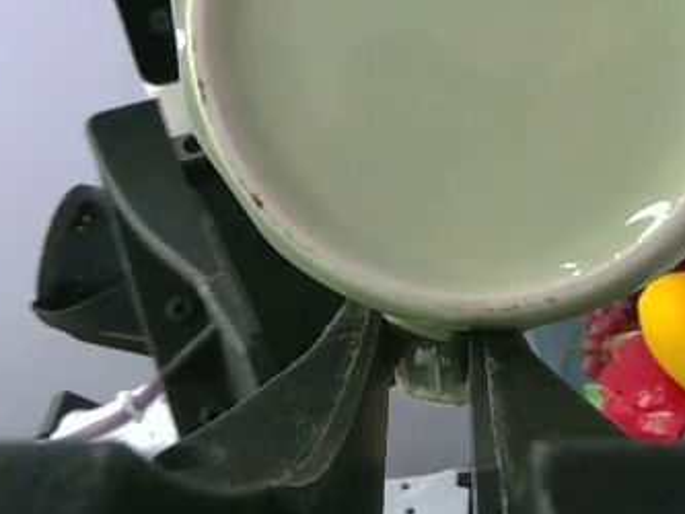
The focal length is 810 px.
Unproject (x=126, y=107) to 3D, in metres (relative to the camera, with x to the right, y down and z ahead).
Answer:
(-0.061, -0.043, 0.239)

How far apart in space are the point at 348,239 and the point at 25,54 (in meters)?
0.698

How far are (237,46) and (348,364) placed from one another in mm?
44

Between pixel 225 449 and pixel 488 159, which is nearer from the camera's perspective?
pixel 225 449

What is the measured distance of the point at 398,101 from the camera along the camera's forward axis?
0.349 feet

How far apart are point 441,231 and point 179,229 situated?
0.390 ft

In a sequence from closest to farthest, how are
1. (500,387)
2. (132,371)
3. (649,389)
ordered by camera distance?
(500,387), (649,389), (132,371)

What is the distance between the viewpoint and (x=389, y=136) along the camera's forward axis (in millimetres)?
108

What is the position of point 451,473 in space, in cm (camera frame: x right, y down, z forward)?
(7.3, 14.3, 54.1)

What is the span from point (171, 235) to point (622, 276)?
0.136 m

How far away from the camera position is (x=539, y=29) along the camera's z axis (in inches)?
4.00

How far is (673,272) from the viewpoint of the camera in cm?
44.0

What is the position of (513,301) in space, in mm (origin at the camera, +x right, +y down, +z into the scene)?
(23, 6, 108)

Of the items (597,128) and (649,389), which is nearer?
(597,128)

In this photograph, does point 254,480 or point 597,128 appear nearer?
point 254,480

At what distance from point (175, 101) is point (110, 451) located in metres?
0.208

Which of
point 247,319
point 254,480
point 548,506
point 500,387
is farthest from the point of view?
point 247,319

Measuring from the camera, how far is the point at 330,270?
4.35 inches

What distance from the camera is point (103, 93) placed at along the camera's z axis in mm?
739

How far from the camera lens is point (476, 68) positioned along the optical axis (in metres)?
0.104

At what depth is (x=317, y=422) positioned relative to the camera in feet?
0.287

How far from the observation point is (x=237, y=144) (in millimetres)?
109
